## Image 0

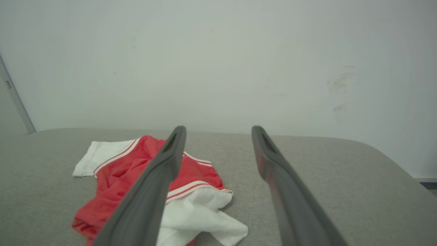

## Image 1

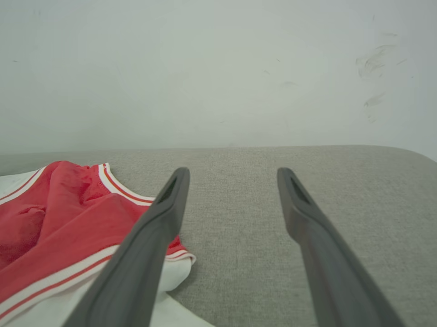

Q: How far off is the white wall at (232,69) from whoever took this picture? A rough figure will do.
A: around 0.50 m
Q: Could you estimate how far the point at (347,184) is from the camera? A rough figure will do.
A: around 0.27 m
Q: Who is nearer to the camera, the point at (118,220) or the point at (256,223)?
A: the point at (118,220)
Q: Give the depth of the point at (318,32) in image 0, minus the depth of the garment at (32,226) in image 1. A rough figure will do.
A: 0.33 m
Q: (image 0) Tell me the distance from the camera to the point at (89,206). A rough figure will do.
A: around 0.20 m
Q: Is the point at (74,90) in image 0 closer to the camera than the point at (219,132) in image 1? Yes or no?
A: no
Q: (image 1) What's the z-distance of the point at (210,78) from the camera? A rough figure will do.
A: around 0.51 m
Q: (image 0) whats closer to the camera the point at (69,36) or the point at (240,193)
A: the point at (240,193)
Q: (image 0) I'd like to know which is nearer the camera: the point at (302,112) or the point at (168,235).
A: the point at (168,235)
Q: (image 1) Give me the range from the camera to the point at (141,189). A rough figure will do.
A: around 0.29 m
